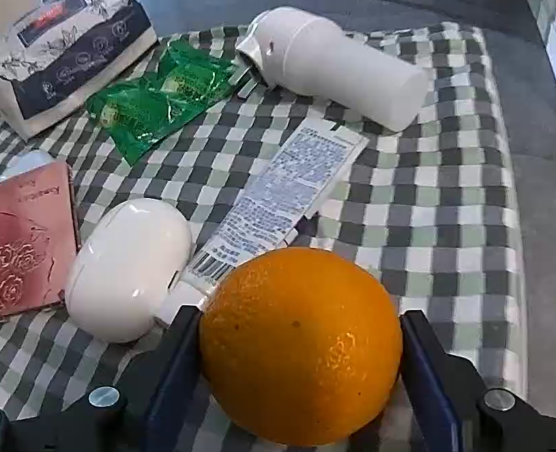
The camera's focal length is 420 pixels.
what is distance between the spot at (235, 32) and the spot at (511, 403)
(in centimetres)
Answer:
Looks like 25.5 cm.
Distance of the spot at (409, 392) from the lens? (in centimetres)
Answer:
Roughly 10.0 cm.
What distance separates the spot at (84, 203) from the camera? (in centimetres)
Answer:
I'd say 19.8 cm.
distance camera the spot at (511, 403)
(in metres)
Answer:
Around 0.070 m.
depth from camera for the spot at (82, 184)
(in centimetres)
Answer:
Maybe 20.9 cm.
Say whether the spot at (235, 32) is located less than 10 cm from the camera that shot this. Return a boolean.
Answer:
false
